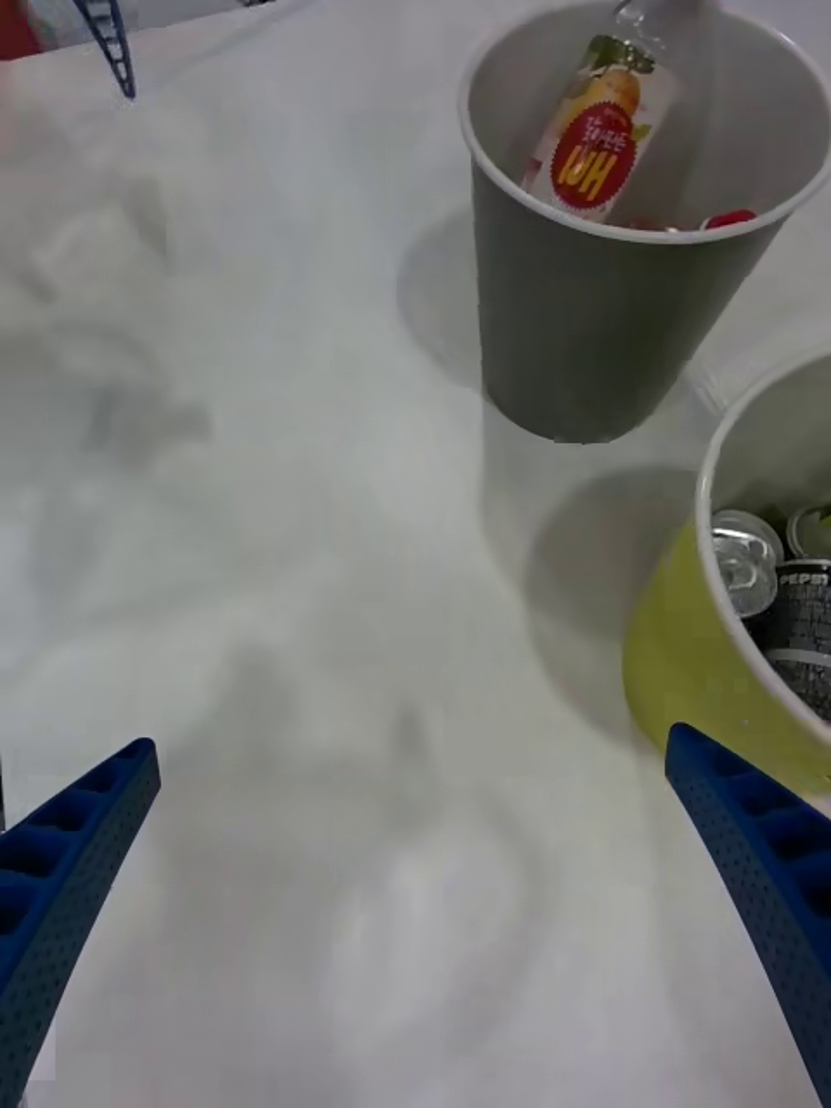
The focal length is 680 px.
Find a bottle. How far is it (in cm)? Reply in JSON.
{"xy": [624, 87], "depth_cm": 39.2}
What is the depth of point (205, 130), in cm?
69.4
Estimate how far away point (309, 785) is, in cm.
43.9
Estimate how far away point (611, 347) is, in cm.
42.6
